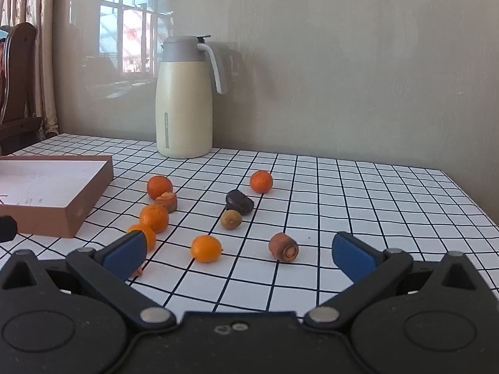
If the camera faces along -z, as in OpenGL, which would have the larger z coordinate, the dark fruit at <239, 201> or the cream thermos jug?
the dark fruit
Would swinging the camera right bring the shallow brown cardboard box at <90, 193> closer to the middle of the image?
no
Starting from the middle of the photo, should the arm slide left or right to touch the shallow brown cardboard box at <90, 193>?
left
